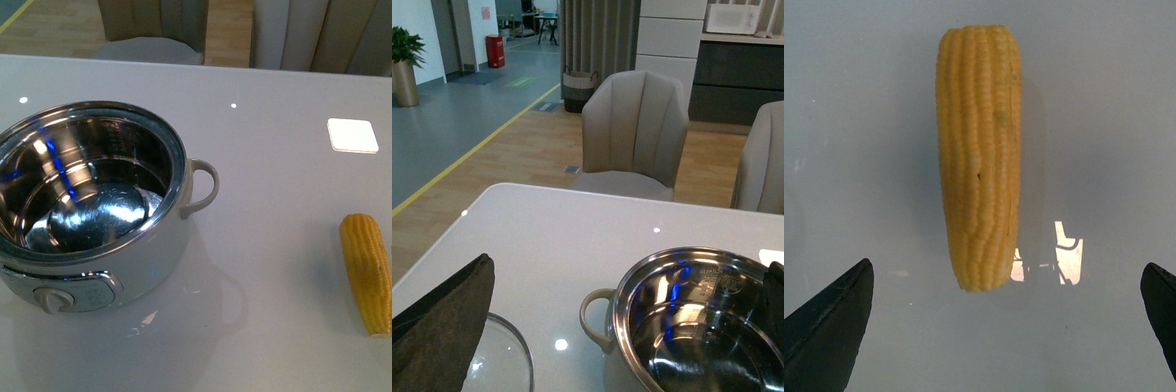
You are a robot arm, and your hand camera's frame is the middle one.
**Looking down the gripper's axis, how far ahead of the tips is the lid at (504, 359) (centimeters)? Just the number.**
19.6

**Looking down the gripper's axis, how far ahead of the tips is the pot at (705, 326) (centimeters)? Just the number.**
21.3

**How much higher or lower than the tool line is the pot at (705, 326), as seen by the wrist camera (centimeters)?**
down: 29.3

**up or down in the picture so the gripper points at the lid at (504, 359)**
down

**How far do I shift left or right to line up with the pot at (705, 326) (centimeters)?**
right: 13.5

